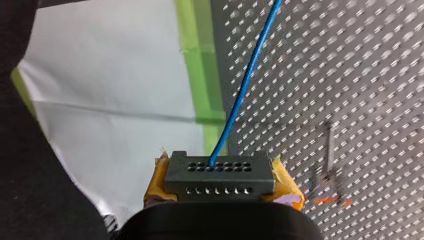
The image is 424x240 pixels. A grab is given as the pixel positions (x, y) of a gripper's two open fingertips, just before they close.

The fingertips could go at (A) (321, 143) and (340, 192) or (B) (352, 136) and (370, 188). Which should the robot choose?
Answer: A

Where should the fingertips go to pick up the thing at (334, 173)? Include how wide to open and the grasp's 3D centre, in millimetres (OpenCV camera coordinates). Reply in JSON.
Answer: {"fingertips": [[309, 170], [357, 157]], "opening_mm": 54, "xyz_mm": [135, 41, 342]}

